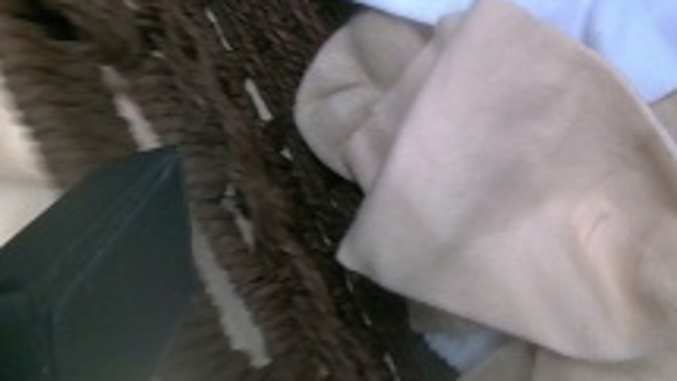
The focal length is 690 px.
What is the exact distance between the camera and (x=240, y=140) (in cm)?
18.9

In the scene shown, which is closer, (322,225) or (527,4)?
(527,4)

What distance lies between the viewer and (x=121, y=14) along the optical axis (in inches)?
6.45

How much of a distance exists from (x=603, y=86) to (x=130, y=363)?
14.1 centimetres

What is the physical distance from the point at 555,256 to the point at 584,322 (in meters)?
0.02

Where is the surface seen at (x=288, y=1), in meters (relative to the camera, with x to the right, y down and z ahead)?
(-0.016, -0.062, 0.223)

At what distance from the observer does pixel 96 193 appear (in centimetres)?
8.5

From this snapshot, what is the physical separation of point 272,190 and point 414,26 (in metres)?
0.07

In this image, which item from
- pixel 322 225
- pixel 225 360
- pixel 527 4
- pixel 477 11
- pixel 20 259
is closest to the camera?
pixel 20 259

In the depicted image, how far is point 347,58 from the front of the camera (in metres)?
0.21

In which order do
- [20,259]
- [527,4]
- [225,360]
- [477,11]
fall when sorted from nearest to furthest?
[20,259]
[225,360]
[477,11]
[527,4]

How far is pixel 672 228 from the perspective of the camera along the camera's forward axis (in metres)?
0.17

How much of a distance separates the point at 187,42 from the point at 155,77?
0.02 metres

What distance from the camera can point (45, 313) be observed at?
66 mm

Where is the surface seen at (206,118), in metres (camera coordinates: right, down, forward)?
(-0.033, -0.019, 0.176)

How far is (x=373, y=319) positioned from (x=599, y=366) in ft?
0.23

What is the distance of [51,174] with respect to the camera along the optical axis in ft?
0.40

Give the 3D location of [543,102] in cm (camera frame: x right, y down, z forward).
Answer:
(5.4, -2.3, 17.6)

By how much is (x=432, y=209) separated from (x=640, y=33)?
0.270 feet

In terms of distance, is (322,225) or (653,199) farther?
(322,225)

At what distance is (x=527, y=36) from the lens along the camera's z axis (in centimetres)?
17.2

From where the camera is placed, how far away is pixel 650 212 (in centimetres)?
18.0

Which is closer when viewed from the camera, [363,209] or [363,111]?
[363,209]
